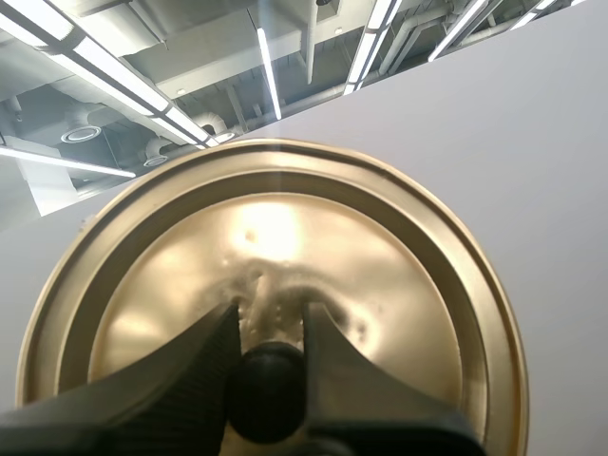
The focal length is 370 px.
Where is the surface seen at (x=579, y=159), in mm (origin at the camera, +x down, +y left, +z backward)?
(-57, -226, -308)

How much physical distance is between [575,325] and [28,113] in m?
2.82

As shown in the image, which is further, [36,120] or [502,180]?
[36,120]

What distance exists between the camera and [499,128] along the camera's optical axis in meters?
0.32

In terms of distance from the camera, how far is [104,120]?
2.53 metres

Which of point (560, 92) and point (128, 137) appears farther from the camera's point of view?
point (128, 137)

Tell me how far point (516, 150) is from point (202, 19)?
82.16 inches

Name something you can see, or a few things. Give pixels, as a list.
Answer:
- lid (286, 238)

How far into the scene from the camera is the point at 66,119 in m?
2.38

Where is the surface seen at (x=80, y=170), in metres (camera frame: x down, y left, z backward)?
(-0.414, 1.686, -2.679)

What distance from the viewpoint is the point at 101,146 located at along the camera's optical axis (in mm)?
2768

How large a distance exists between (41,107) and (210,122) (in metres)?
1.07

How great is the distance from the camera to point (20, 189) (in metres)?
2.20

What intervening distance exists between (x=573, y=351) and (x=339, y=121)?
25.6cm

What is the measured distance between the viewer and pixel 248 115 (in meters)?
3.00

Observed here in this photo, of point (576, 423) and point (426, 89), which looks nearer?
point (576, 423)

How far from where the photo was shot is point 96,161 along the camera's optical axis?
279.2cm

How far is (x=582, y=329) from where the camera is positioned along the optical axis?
0.877 ft
